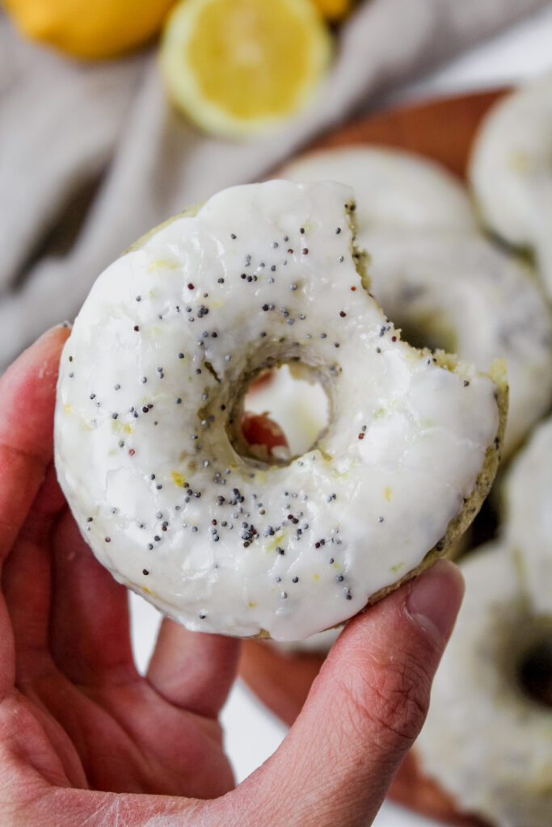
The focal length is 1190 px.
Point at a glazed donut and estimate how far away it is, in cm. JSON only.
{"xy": [194, 439], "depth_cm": 20.9}
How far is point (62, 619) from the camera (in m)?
0.263
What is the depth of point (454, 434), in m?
0.204
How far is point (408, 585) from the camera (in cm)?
21.4
